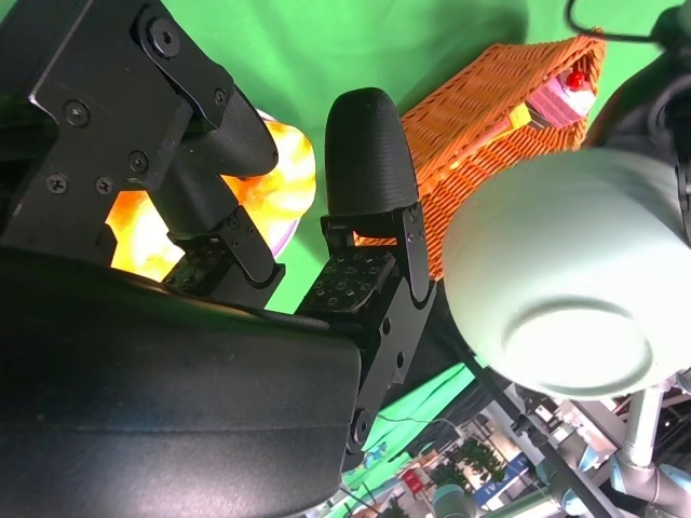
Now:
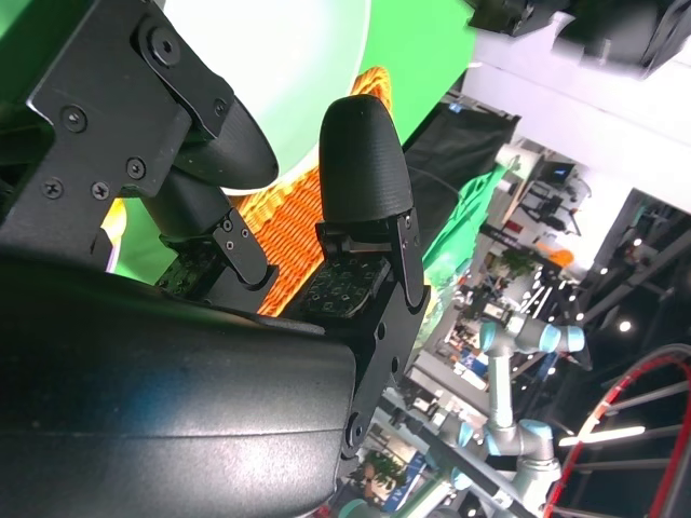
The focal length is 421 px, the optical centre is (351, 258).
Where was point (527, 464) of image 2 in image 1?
[659, 514]
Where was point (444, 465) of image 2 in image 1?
[556, 483]
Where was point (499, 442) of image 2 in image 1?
[628, 480]
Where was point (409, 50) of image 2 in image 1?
[627, 29]
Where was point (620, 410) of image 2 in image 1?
out of view
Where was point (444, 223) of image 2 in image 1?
hidden
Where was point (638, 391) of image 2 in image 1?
out of view
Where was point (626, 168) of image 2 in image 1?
out of view
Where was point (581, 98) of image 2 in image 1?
out of view
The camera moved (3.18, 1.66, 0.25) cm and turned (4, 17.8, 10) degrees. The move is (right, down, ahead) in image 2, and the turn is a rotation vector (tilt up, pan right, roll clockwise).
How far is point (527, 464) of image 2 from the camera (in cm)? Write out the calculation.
Match in image 1: (659, 514)
Lens distortion: small
Without the rotation = (659, 514) rotated by (-4, -17.8, -10) degrees = (533, 468)
Parallax in x = 533 - 527 = 6 px, too small to triangulate
Depth ~ 157.2 cm
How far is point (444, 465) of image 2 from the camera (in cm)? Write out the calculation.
Match in image 1: (556, 483)
Lens distortion: small
Without the rotation = (556, 483) rotated by (-4, -17.8, -10) degrees = (451, 470)
Parallax in x = 451 - 444 = 7 px, too small to triangulate
Depth ~ 133.9 cm
